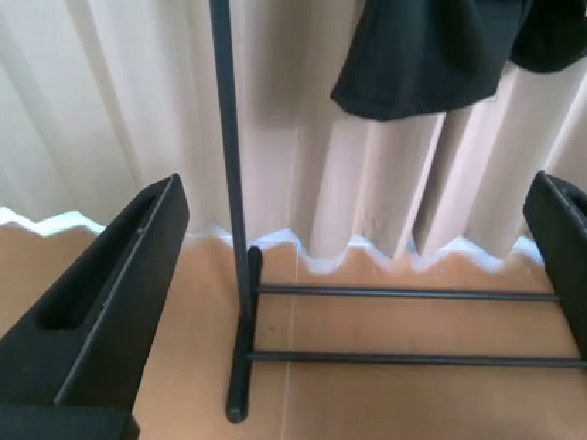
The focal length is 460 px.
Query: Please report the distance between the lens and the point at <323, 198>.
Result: I'd estimate 994 millimetres.
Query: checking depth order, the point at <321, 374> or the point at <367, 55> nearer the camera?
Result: The point at <367, 55>, it seems.
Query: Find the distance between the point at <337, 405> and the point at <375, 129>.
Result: Just about 561 millimetres.
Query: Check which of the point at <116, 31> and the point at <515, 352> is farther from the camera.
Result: The point at <515, 352> is the more distant one.
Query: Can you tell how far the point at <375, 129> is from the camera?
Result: The point at <375, 129> sits about 937 millimetres away.
